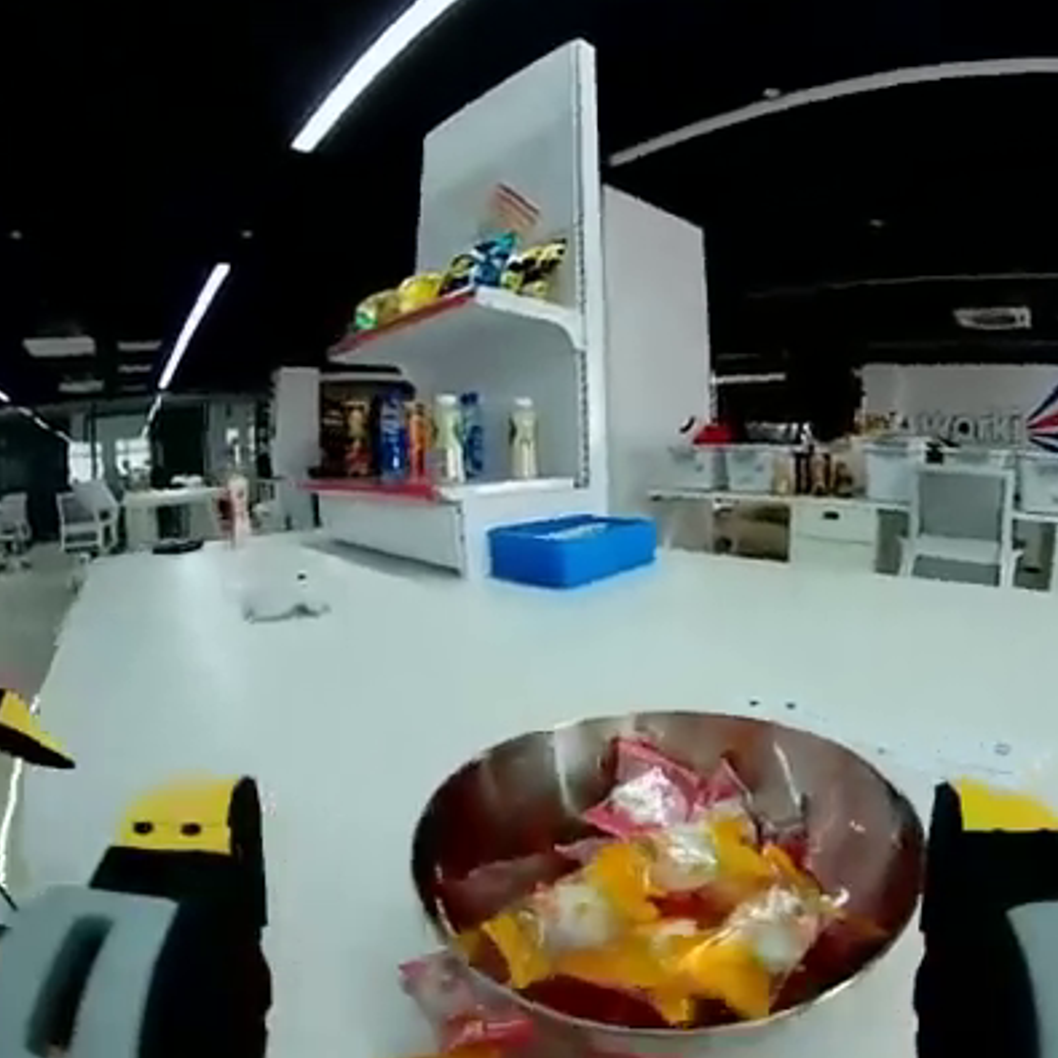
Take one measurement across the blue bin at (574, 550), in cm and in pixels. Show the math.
Physical size ~ 31.6 cm
Edges: (488, 551), (654, 551)
Apparent size = 654 - 488 = 166 px
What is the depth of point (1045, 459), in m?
1.557
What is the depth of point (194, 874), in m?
0.057
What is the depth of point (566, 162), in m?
1.164
